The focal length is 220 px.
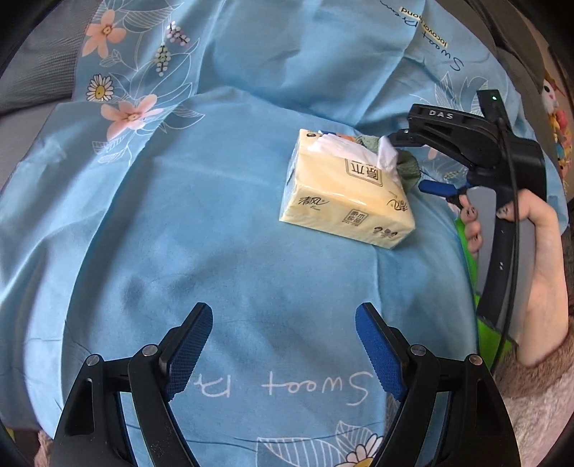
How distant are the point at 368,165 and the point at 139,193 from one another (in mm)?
210

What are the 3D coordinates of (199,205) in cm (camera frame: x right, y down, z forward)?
(-7.5, -3.5, 18.1)

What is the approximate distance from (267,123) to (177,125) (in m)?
0.12

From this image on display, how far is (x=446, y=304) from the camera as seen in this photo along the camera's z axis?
213mm

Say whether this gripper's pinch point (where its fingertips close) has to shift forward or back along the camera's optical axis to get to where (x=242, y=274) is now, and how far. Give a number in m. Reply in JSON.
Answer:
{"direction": "forward", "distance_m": 0.033}

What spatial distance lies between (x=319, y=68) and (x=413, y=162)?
18.2 centimetres

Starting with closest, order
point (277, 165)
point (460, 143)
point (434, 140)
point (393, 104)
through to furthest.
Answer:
point (460, 143) → point (434, 140) → point (277, 165) → point (393, 104)

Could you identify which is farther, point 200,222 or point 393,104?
point 393,104

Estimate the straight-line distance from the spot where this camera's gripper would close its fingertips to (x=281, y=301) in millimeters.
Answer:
33

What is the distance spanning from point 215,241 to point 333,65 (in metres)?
0.28

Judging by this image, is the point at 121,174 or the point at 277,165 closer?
the point at 121,174

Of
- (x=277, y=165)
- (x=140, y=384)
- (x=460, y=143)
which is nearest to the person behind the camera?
(x=140, y=384)

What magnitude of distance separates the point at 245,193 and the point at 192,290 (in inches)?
4.00

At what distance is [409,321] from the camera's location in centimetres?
18.6

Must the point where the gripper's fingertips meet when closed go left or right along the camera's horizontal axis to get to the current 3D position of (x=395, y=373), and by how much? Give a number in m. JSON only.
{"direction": "right", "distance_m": 0.041}

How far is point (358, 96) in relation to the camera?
259 millimetres

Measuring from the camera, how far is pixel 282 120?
0.912 feet

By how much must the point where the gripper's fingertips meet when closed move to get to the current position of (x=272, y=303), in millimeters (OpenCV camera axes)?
(-9, 8, 30)

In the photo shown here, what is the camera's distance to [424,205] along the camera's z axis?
0.946 ft

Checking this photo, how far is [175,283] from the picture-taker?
145mm

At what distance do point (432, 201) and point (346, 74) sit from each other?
236 mm

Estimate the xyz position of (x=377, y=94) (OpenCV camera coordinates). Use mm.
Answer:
(135, -220, 246)

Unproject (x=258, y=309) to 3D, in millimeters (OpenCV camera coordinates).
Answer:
(-19, 46, 156)

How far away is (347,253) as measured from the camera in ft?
0.65

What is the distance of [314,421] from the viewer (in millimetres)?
124

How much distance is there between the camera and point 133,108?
0.785 feet

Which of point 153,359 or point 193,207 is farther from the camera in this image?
point 193,207
